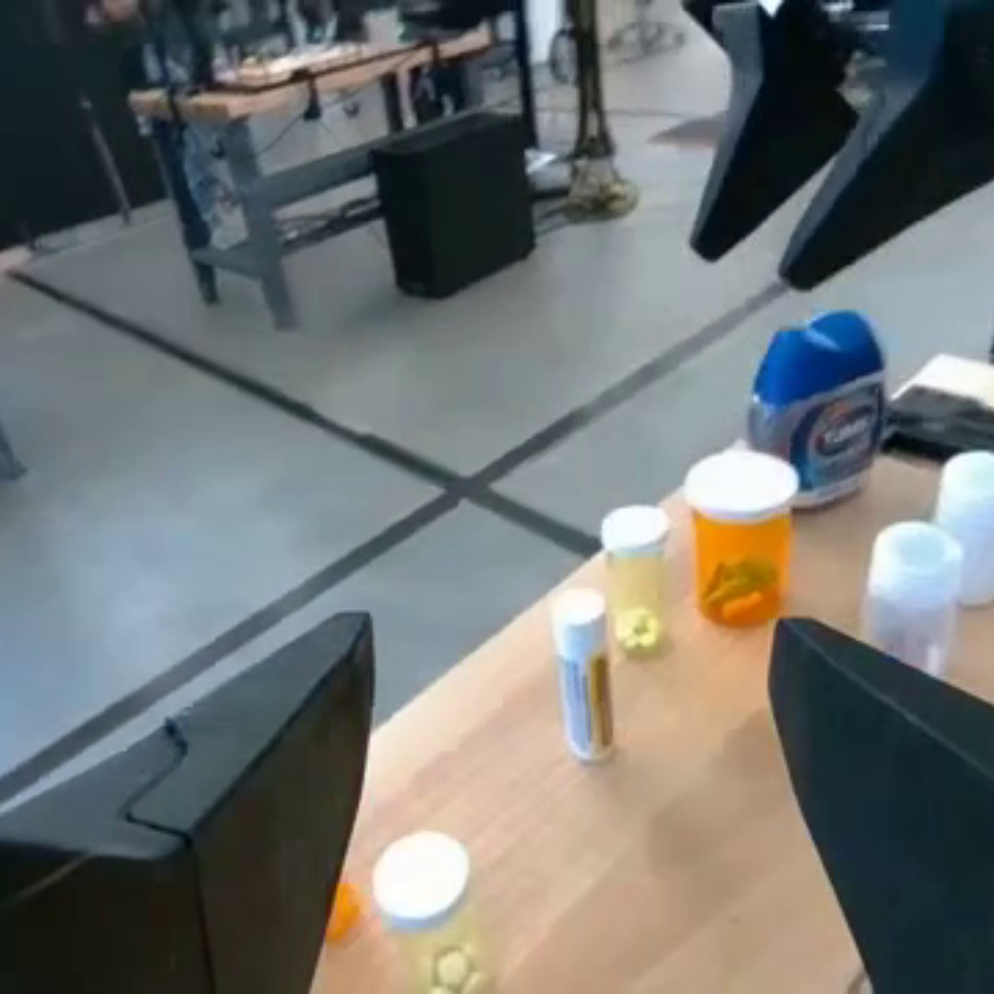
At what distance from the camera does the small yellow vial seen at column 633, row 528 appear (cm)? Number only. 36.7
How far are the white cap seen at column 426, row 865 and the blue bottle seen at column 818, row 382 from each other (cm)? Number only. 29.0
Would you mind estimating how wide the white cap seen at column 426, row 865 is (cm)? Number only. 2.6
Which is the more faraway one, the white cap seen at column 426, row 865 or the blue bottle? blue bottle
